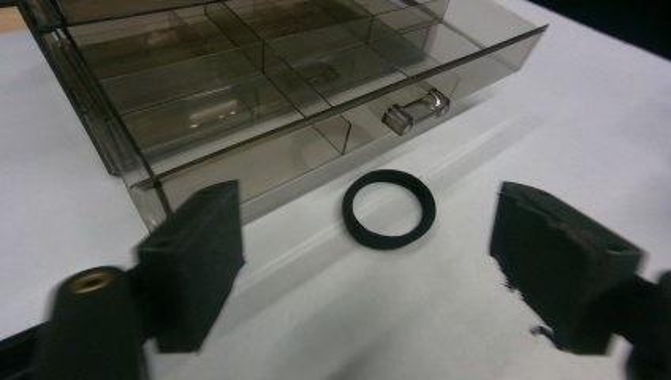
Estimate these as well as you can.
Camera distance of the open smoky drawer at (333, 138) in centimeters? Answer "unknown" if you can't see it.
13.3 centimeters.
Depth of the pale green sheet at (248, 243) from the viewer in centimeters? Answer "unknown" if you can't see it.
unknown
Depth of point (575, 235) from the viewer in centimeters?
6.5 centimeters.
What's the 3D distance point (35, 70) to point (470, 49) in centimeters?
28.2 centimeters.
